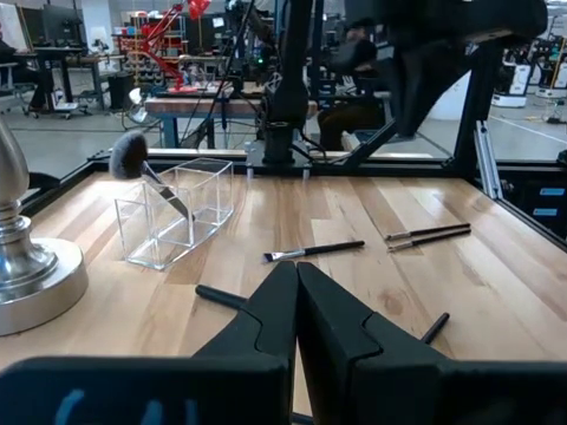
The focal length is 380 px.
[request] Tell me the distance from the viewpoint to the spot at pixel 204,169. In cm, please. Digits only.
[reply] 72.9
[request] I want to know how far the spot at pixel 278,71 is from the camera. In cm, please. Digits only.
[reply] 66.1
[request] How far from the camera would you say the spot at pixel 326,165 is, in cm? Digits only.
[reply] 72.2
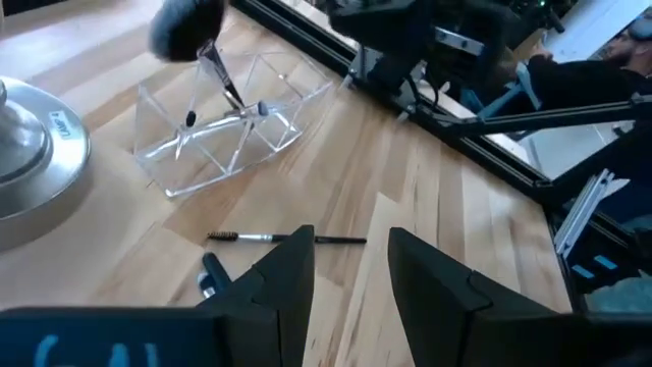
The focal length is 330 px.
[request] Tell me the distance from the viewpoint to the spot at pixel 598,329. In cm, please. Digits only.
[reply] 3.6
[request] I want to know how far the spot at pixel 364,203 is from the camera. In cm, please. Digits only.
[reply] 38.0
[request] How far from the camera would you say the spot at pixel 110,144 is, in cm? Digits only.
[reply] 27.8
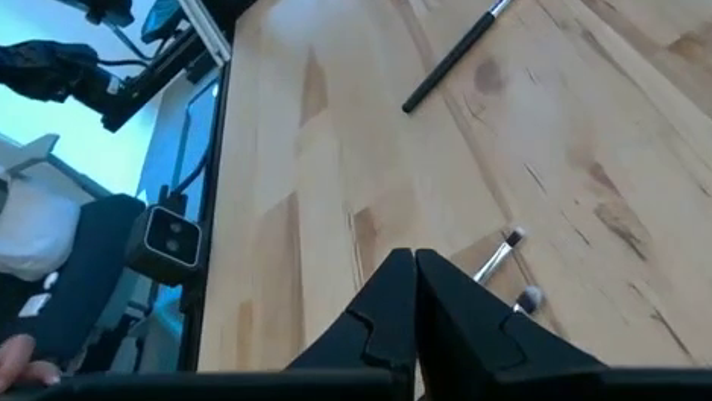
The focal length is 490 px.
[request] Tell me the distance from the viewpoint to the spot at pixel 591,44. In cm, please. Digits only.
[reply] 24.9
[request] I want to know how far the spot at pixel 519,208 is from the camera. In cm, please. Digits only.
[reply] 22.7
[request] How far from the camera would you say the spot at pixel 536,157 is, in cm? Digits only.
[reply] 23.6
